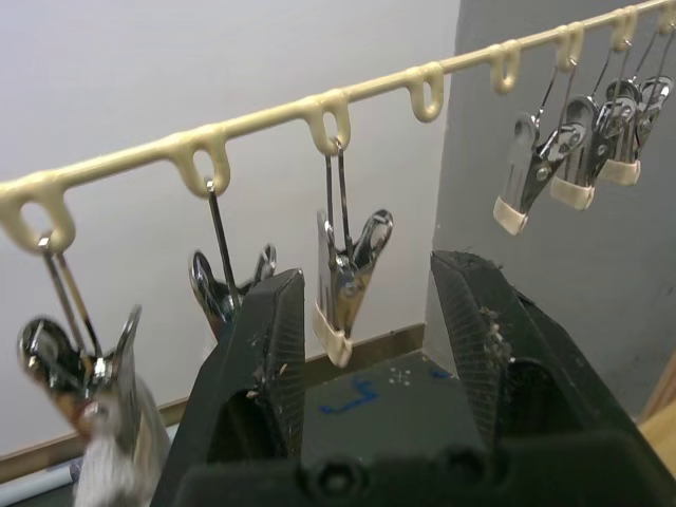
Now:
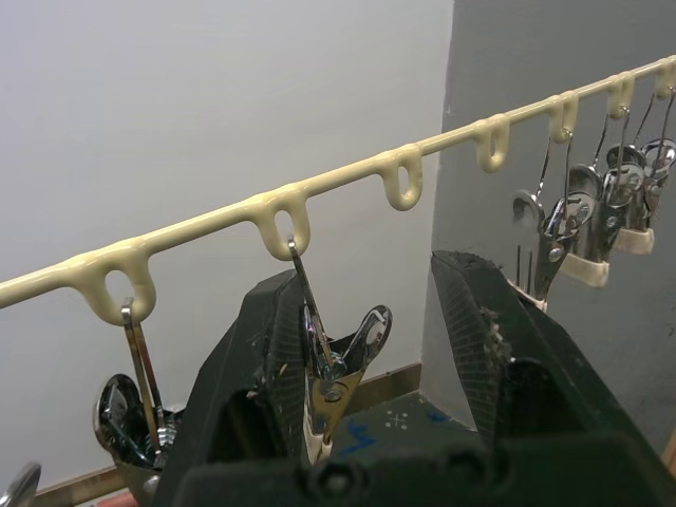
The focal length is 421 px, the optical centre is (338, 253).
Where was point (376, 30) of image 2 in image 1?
out of view
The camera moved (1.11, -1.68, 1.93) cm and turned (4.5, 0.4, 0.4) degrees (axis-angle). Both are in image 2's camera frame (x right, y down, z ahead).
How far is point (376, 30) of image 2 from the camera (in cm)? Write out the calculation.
In image 1: out of view, so can't triangulate
Depth: about 74.8 cm
